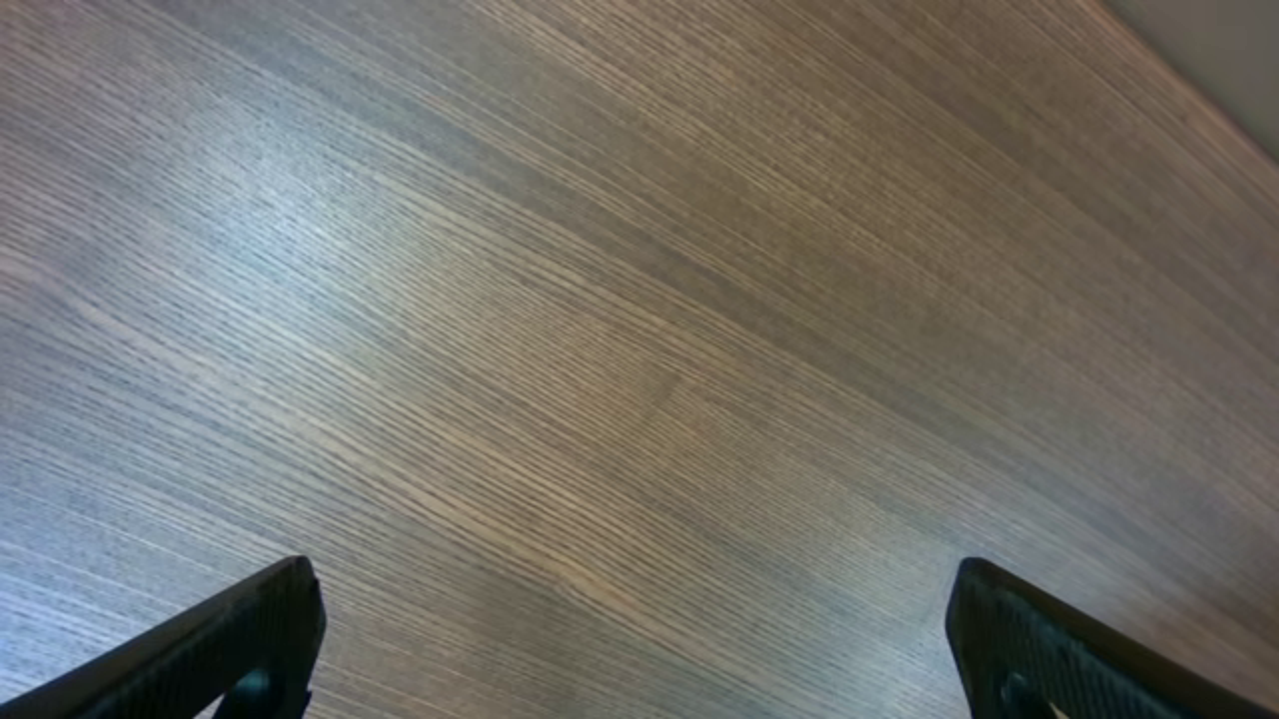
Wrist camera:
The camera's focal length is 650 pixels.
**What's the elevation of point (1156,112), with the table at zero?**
Its height is 0.0 cm.

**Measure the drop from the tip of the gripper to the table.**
The drop is 16.8 cm.

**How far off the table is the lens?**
It's 26.1 cm up.

